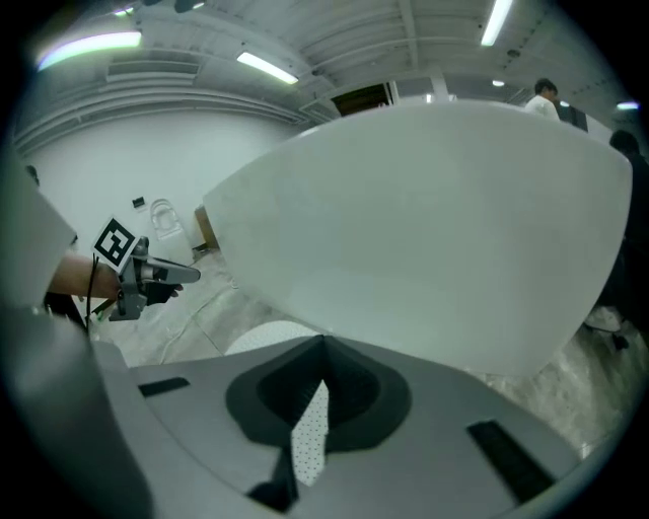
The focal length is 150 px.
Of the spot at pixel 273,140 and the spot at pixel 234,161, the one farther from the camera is the spot at pixel 273,140.
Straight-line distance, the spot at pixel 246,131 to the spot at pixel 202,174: 1.24 m.
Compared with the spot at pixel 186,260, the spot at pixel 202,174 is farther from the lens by 0.40 m.
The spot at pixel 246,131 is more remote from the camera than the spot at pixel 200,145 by 0.57 m.
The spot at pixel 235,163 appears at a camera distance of 2.20 m.
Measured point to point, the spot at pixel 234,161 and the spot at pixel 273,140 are 1.09 m apart.
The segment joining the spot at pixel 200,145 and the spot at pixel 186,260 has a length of 1.79 m.
